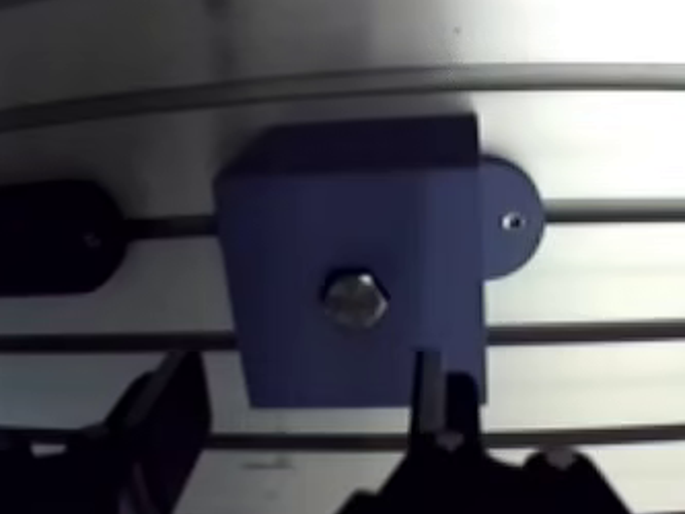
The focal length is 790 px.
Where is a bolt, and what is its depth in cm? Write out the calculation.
Location: (352, 292)
Edge pixels: (321, 301), (387, 301)
Size in the image = 387 - 321 = 66 px
True size ~ 1.9 cm
Distance = focal length * true size / size in the image = 790 * 1.9 / 66 = 22.7 cm
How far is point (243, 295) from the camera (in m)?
0.225
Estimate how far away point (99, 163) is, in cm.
28.1
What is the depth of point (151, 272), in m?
0.300
